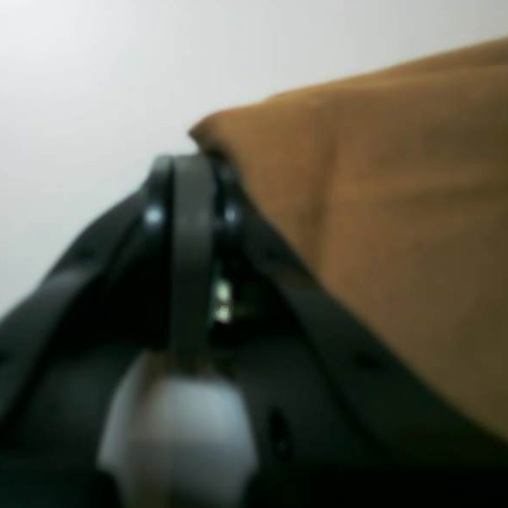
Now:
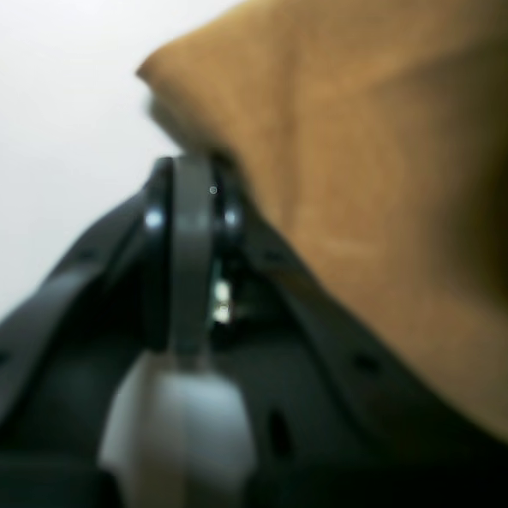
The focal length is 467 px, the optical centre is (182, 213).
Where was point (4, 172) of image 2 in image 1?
out of view
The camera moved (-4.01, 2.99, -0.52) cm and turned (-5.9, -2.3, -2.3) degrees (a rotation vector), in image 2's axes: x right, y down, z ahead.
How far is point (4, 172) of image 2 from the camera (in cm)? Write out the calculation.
In image 1: out of view, so can't triangulate
Depth by eye ≈ 10.6 cm
